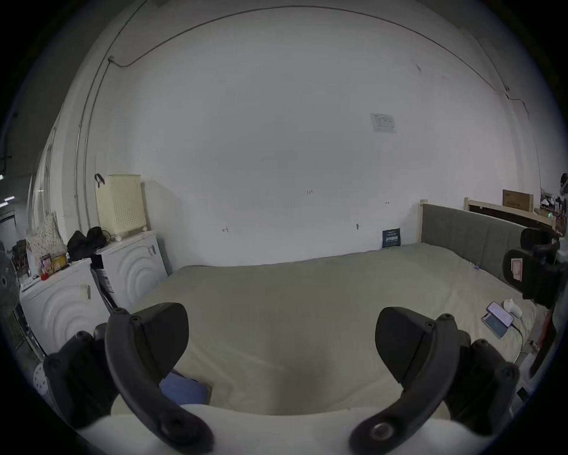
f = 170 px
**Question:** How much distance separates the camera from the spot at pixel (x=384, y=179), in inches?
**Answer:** About 42.6 in

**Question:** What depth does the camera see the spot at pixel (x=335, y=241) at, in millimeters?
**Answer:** About 1180 mm

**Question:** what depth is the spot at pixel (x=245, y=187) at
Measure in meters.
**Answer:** About 1.127 m

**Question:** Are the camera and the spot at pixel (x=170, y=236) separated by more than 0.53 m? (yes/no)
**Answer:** Yes

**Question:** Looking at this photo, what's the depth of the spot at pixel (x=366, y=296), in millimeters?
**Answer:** About 641 mm

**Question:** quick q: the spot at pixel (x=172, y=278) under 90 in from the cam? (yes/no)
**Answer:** Yes

